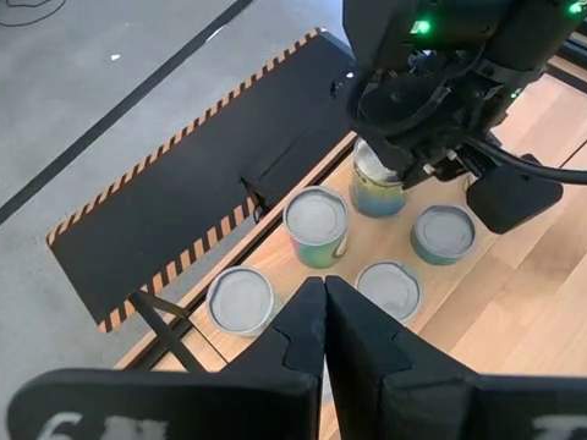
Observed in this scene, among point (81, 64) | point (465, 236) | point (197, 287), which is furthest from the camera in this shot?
point (81, 64)

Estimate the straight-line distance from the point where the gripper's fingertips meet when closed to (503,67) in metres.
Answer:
0.21

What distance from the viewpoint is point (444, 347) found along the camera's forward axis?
45.3 centimetres

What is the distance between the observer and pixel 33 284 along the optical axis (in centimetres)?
148.9

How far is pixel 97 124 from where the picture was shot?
5.804 ft

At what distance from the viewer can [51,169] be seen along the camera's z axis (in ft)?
5.58

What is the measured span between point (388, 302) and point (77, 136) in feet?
5.90

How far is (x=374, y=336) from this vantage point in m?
0.07

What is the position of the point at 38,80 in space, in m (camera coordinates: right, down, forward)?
(-1.273, -0.699, 1.930)

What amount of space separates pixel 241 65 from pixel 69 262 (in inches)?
43.83

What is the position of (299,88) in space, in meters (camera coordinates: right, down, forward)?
(0.022, -0.553, 1.671)

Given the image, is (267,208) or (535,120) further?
(267,208)

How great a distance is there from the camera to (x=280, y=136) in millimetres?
1028

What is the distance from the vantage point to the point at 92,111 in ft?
5.91

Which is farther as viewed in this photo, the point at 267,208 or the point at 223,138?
the point at 223,138

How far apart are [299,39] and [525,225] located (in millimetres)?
1598

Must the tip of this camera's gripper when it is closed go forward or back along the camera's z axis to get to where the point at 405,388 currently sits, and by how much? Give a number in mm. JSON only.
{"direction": "back", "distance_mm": 57}

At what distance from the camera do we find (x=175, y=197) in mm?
1537

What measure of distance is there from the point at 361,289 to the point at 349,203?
0.13 m

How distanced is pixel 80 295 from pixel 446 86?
4.950ft

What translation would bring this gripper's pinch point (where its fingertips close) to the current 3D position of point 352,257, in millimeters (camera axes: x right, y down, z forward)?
(61, 23, 351)

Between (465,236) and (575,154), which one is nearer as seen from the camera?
(465,236)

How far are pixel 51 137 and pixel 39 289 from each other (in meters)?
0.72

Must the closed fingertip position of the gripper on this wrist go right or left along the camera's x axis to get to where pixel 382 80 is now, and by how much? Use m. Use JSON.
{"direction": "right", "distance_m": 0.054}

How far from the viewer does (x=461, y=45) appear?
226mm

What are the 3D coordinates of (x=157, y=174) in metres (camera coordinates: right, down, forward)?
(-0.554, -0.186, 1.590)

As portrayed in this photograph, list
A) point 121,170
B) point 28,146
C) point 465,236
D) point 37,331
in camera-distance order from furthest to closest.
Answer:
point 28,146
point 121,170
point 37,331
point 465,236
